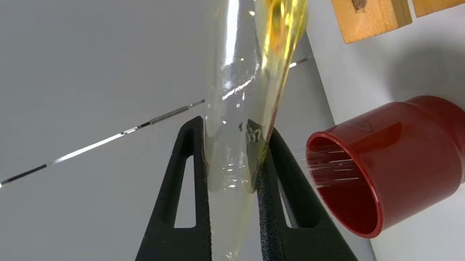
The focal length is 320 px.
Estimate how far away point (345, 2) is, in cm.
15.5
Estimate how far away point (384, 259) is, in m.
0.402
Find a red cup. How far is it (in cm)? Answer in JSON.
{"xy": [393, 159], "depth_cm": 20.0}
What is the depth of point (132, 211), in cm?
36.0
